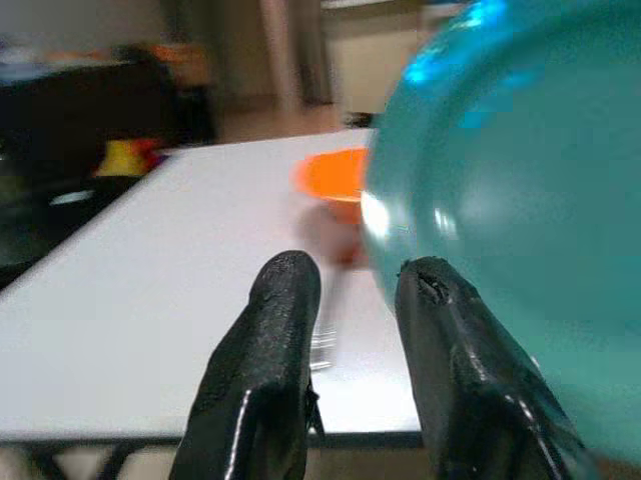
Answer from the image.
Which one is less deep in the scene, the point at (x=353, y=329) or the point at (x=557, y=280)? The point at (x=557, y=280)
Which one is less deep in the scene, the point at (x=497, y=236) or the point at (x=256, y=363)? The point at (x=256, y=363)
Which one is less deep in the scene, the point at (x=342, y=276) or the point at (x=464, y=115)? The point at (x=464, y=115)
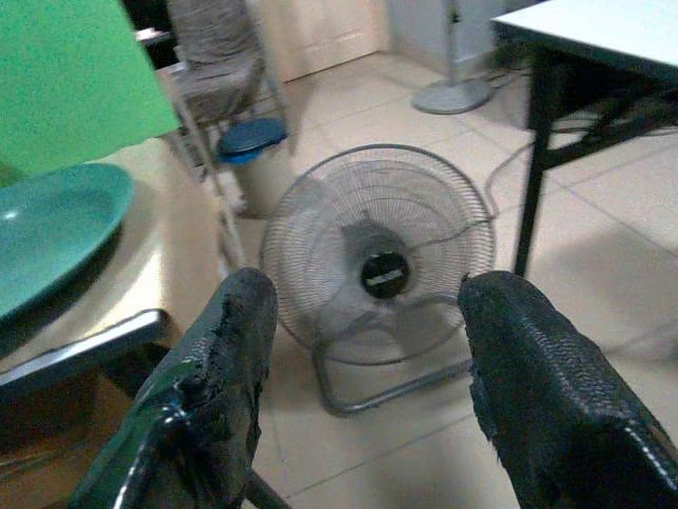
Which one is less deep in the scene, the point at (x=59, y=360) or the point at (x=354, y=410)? The point at (x=59, y=360)
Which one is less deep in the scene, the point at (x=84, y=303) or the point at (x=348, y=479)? The point at (x=84, y=303)
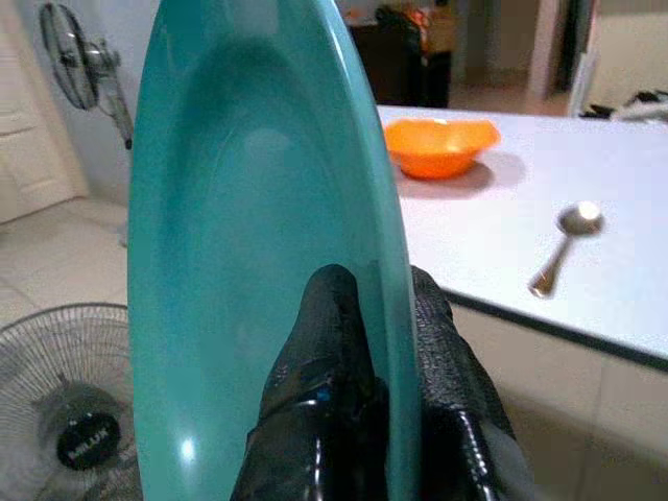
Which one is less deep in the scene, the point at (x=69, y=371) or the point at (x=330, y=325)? The point at (x=330, y=325)
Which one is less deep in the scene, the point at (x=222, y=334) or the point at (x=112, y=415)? The point at (x=222, y=334)
